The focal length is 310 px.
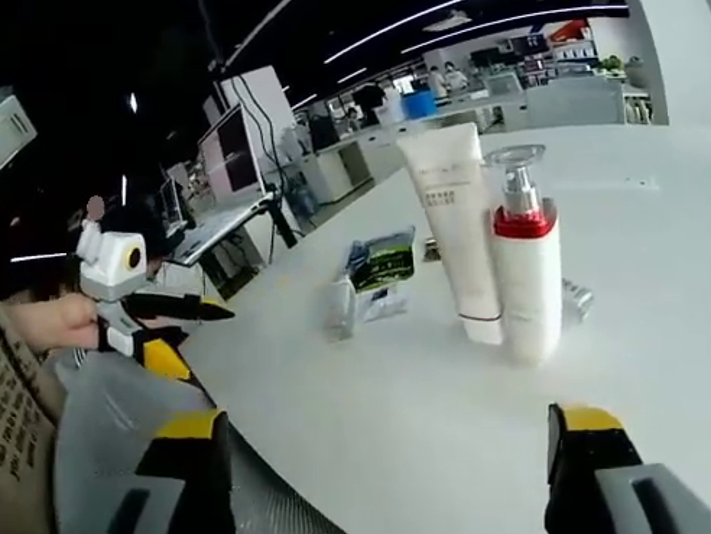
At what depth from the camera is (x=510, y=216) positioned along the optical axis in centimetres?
16.3

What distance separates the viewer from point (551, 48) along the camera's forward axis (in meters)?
3.034

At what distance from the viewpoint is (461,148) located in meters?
0.172

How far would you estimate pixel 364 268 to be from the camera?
466mm

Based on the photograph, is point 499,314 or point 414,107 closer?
point 499,314

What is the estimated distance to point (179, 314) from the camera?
1.036ft

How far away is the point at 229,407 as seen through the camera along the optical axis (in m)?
0.317

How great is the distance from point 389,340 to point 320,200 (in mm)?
3817

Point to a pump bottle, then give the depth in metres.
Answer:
(526, 278), 0.170 metres

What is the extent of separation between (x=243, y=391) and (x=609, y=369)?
14.97 inches

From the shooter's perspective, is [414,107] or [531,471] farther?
[414,107]

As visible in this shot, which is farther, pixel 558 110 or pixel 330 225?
pixel 558 110

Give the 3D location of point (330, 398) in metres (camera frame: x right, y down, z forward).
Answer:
(-0.026, 0.126, 0.273)

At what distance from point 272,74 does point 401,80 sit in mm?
2378

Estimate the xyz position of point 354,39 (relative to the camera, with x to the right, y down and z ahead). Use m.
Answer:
(-0.127, -3.801, 4.064)

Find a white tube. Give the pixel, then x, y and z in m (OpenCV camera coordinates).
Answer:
[448,226], at (0.065, -0.029, 0.205)

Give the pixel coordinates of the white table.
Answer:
[679,365]

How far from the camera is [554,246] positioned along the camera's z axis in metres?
0.157

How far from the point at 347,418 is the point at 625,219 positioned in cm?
42.3

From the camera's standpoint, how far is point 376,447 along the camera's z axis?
0.680 ft
